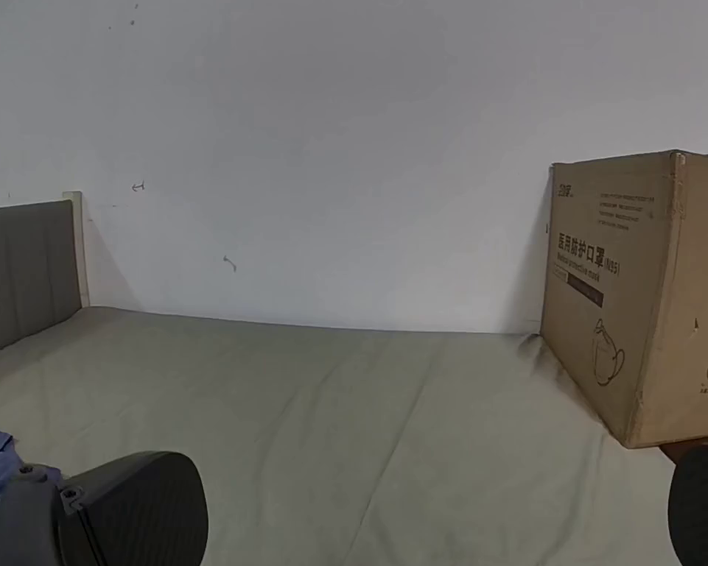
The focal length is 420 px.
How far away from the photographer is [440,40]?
1.000m

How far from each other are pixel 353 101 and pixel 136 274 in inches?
34.75

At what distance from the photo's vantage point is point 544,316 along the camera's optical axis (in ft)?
3.605

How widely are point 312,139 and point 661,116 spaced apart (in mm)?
1042

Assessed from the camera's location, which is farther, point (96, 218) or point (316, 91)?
point (96, 218)

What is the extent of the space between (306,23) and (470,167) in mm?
628

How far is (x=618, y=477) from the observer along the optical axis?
0.501 m

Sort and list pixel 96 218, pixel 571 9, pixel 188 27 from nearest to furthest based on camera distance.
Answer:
1. pixel 571 9
2. pixel 188 27
3. pixel 96 218

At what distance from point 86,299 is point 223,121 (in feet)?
2.602

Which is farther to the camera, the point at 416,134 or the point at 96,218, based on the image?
the point at 96,218

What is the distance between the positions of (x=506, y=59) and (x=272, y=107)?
670 mm

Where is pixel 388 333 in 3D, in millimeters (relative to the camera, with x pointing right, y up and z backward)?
(93, -141, -1154)

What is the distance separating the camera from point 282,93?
1.098 metres

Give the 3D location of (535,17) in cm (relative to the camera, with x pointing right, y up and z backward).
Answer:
(48.1, 75.1, -93.6)

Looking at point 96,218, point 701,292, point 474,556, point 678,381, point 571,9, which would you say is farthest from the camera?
point 96,218

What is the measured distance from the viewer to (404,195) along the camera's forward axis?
1115 millimetres

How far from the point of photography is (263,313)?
49.39 inches

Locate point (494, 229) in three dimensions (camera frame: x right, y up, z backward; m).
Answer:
(0.386, 0.147, -1.101)

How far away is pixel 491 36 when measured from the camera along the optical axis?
0.973 meters

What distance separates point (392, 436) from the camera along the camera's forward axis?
26.53 inches

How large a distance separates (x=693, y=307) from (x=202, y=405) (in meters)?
0.863

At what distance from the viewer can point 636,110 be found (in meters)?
0.947

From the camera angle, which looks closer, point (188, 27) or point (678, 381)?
point (678, 381)
